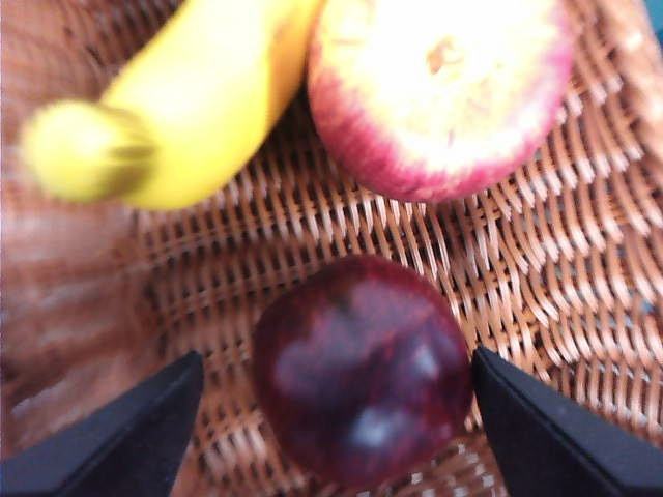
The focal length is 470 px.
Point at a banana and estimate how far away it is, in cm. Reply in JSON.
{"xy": [165, 115], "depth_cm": 10.0}
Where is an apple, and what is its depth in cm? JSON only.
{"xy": [441, 94], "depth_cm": 11.4}
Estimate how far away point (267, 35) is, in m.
0.128
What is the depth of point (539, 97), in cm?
11.5
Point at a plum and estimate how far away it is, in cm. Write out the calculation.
Position in the image: (363, 371)
Opposite edges: (313, 274), (410, 469)
Size in pixels = √((410 − 313)² + (469 − 274)²) = 218 px
Actual size ≈ 5.2 cm
Depth = focal length × actual size / size in pixels = 470 × 5.2 / 218 = 11.2 cm
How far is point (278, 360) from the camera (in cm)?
11.3
